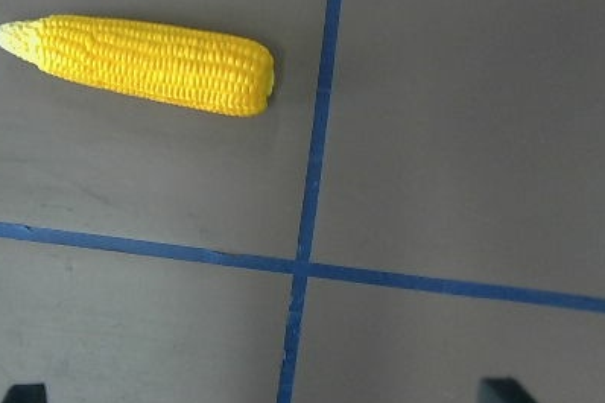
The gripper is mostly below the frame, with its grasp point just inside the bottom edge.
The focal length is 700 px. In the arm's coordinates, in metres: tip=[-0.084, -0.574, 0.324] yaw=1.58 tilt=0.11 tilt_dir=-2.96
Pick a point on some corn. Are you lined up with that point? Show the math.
Corn: pixel (189, 67)
Going straight down, the gripper lands at: (229, 229)
Error right in the image ≈ -0.025 m
Error up in the image ≈ 0.106 m
Image right, in the arm's axes = (cos(yaw), sin(yaw)) = (cos(1.58), sin(1.58)) = (-0.009, 1.000)
Image up, in the arm's axes = (-sin(yaw), cos(yaw)) = (-1.000, -0.009)
Move = error right × image right + error up × image up = -0.025 × (-0.009, 1.000) + 0.106 × (-1.000, -0.009) = (-0.106, -0.026) m
Target = tip + move = (-0.084, -0.574) + (-0.106, -0.026) = (-0.190, -0.600) m
Length of the move = √((-0.106)² + (-0.026)²) = 0.109 m
Lined up (within 0.02 m)? 0.109 ≥ 0.02, so no
